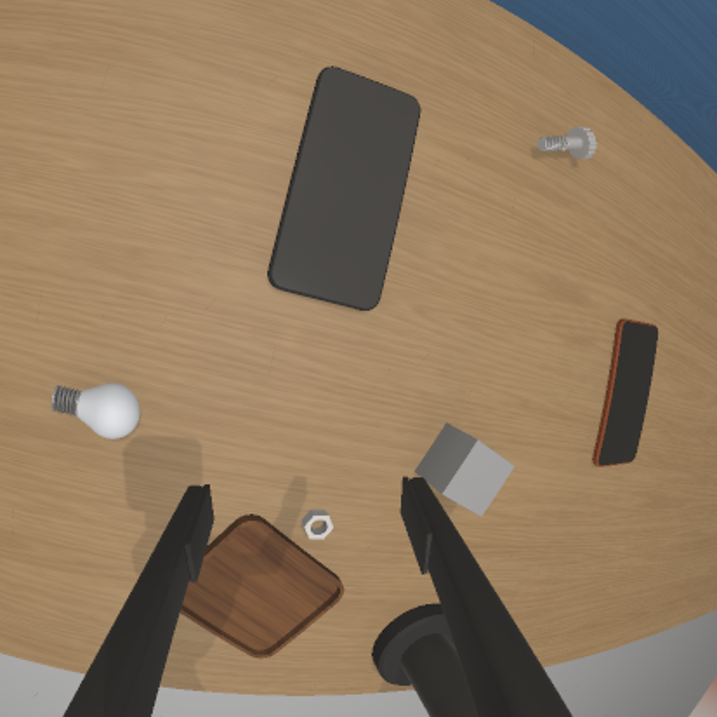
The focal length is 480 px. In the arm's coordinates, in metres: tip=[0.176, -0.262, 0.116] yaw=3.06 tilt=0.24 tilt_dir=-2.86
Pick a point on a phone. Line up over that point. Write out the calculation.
Phone: at (346, 191)
Spot straight below the gripper: (251, 400)
Error right in the image ≈ 0.067 m
Error up in the image ≈ 0.133 m
Image right, in the arm's axes = (cos(yaw), sin(yaw)) = (cos(3.06), sin(3.06)) = (-0.997, 0.082)
Image up, in the arm's axes = (-sin(yaw), cos(yaw)) = (-0.082, -0.997)
Move = error right × image right + error up × image up = 0.067 × (-0.997, 0.082) + 0.133 × (-0.082, -0.997) = (-0.078, -0.127) m
Goal = tip + move = (0.176, -0.262) + (-0.078, -0.127) = (0.098, -0.389) m
Length of the move = √((-0.078)² + (-0.127)²) = 0.149 m
Lined up already (within 0.02 m)? 0.149 ≥ 0.02, so no
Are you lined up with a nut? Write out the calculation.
Nut: at (322, 528)
Spot straight below the gripper: (251, 400)
Error right in the image ≈ 0.044 m
Error up in the image ≈ -0.102 m
Image right, in the arm's axes = (cos(yaw), sin(yaw)) = (cos(3.06), sin(3.06)) = (-0.997, 0.082)
Image up, in the arm's axes = (-sin(yaw), cos(yaw)) = (-0.082, -0.997)
Move = error right × image right + error up × image up = 0.044 × (-0.997, 0.082) + (-0.102) × (-0.082, -0.997) = (-0.036, 0.105) m
Goal = tip + move = (0.176, -0.262) + (-0.036, 0.105) = (0.140, -0.157) m
Length of the move = √((-0.036)² + 0.105²) = 0.111 m
Lined up (within 0.02 m)? 0.111 ≥ 0.02, so no
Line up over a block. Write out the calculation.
Block: at (464, 469)
Spot straight below the gripper: (251, 400)
Error right in the image ≈ 0.136 m
Error up in the image ≈ -0.053 m
Image right, in the arm's axes = (cos(yaw), sin(yaw)) = (cos(3.06), sin(3.06)) = (-0.997, 0.082)
Image up, in the arm's axes = (-sin(yaw), cos(yaw)) = (-0.082, -0.997)
Move = error right × image right + error up × image up = 0.136 × (-0.997, 0.082) + (-0.053) × (-0.082, -0.997) = (-0.131, 0.064) m
Goal = tip + move = (0.176, -0.262) + (-0.131, 0.064) = (0.045, -0.198) m
Length of the move = √((-0.131)² + 0.064²) = 0.146 m
Lined up already (within 0.02 m)? 0.146 ≥ 0.02, so no
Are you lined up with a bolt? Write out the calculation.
Bolt: at (575, 141)
Spot straight below the gripper: (251, 400)
Error right in the image ≈ 0.271 m
Error up in the image ≈ 0.189 m
Image right, in the arm's axes = (cos(yaw), sin(yaw)) = (cos(3.06), sin(3.06)) = (-0.997, 0.082)
Image up, in the arm's axes = (-sin(yaw), cos(yaw)) = (-0.082, -0.997)
Move = error right × image right + error up × image up = 0.271 × (-0.997, 0.082) + 0.189 × (-0.082, -0.997) = (-0.286, -0.166) m
Goal = tip + move = (0.176, -0.262) + (-0.286, -0.166) = (-0.110, -0.428) m
Length of the move = √((-0.286)² + (-0.166)²) = 0.331 m
Lined up (within 0.02 m)? 0.331 ≥ 0.02, so no
